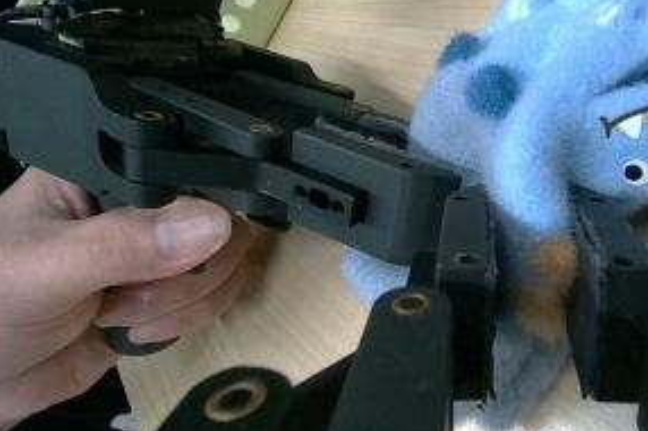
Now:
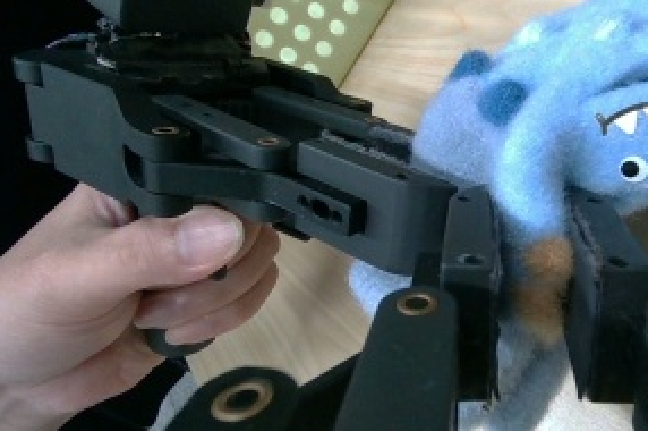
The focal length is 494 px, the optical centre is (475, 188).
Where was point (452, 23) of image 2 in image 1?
out of view
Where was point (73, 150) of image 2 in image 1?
moved
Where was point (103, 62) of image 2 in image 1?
moved
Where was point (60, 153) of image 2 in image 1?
moved
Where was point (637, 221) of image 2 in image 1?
hidden
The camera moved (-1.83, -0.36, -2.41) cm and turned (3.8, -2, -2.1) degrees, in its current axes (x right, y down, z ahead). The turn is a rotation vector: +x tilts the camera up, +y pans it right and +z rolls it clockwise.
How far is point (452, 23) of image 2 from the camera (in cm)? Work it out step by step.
Match in image 1: out of view, so can't triangulate
Depth by eye ≈ 25.8 cm
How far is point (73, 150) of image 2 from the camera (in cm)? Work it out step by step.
Match in image 1: it moved, so can't triangulate
Depth by eye ≈ 13.7 cm
